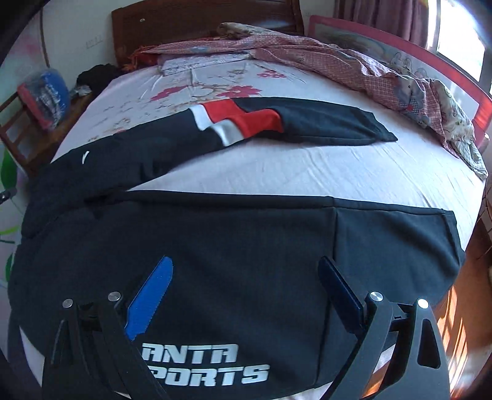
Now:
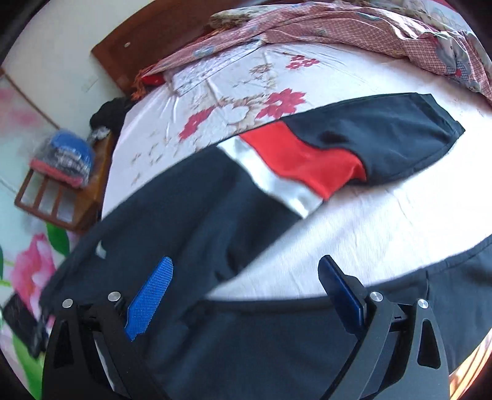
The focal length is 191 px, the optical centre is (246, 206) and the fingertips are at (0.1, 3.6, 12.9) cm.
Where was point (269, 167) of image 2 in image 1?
[210, 117]
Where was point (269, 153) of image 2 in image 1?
[214, 111]
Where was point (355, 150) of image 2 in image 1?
[279, 112]
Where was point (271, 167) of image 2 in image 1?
[211, 118]
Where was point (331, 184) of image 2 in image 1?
[253, 127]
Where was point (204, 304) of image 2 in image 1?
[117, 195]
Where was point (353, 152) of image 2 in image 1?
[276, 111]
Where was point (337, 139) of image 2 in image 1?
[268, 109]
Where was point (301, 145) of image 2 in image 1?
[239, 110]
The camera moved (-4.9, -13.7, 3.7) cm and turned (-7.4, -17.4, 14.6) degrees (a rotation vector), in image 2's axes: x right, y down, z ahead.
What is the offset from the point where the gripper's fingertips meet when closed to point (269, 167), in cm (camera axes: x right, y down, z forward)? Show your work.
Same point in image 1: (210, 117)
Lens distortion: too large to triangulate
Depth ≈ 26.1 cm
Right of the camera = (x − centre x) × depth / focal length = (269 − 246) × 26.1 / 191 = 3.1 cm
Down from the camera = (y − centre y) × depth / focal length = (167 − 206) × 26.1 / 191 = -5.3 cm
From the fingertips = (right, down, depth) − fingertips = (3.1, -5.3, 26.1) − (0.1, 3.6, 12.9) = (3.0, -8.9, 13.2) cm
If I closed now, would that point be between the fingertips? no
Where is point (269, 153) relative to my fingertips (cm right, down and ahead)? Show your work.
Same point in image 1: (214, 111)
Lens distortion: too large to triangulate
Depth ≈ 27.1 cm
Right of the camera ≈ 3.4 cm
Down from the camera ≈ -7.7 cm
From the fingertips = (right, down, depth) − fingertips = (3.4, -7.7, 27.1) − (0.1, 3.6, 12.9) = (3.3, -11.3, 14.2) cm
If I closed now, would that point be between the fingertips? no
